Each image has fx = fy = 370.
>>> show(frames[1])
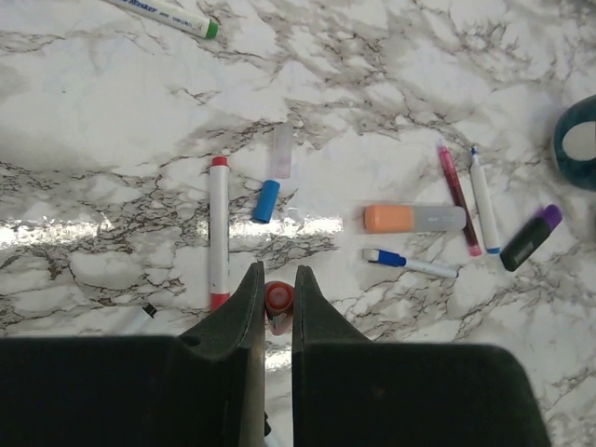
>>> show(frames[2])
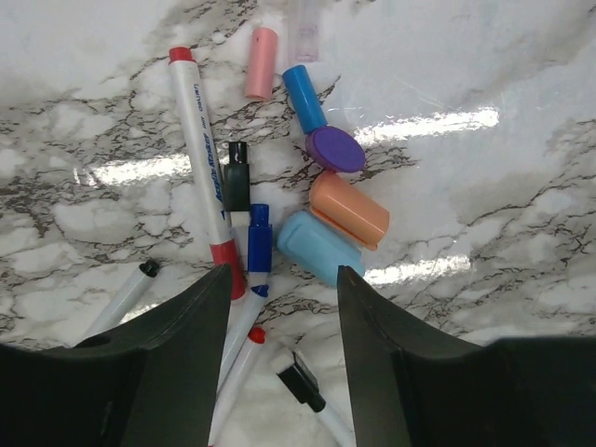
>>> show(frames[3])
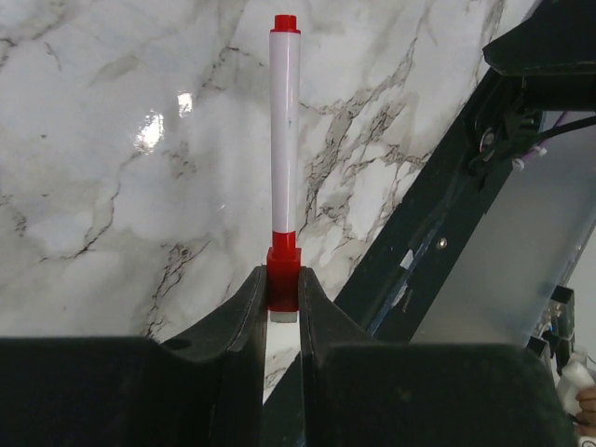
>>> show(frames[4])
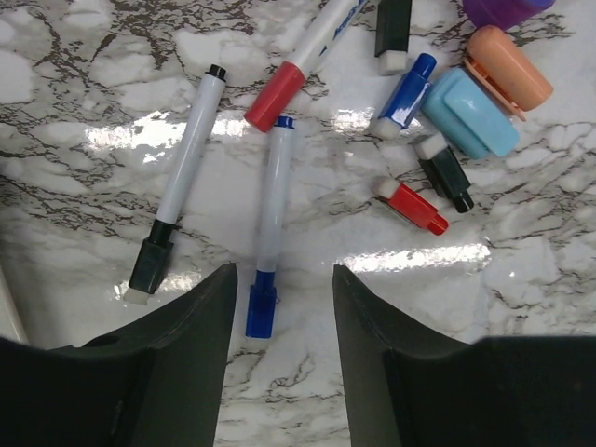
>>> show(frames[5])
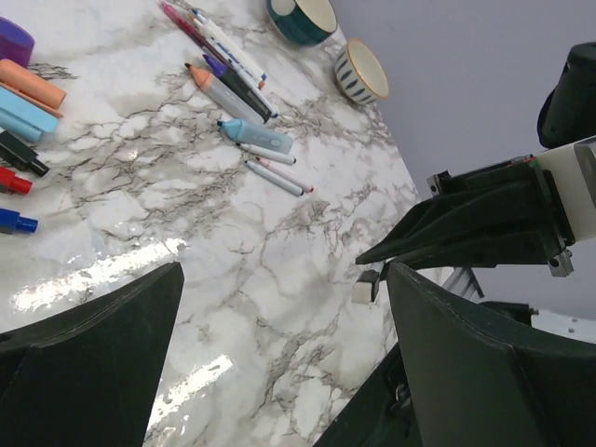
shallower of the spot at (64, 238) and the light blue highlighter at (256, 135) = the spot at (64, 238)
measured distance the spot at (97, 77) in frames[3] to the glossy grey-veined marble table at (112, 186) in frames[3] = 1.5 inches
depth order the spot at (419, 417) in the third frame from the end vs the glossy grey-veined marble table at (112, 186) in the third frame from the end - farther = the glossy grey-veined marble table at (112, 186) in the third frame from the end
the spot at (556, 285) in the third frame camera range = 25.9 inches
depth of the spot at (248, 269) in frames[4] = 7.1 inches
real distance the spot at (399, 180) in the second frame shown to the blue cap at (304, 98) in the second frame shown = 2.6 inches
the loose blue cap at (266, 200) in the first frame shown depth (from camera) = 10.4 inches
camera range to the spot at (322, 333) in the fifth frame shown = 15.6 inches
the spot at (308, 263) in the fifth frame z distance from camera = 16.5 inches
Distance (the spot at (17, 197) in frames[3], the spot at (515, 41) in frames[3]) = 7.1 inches
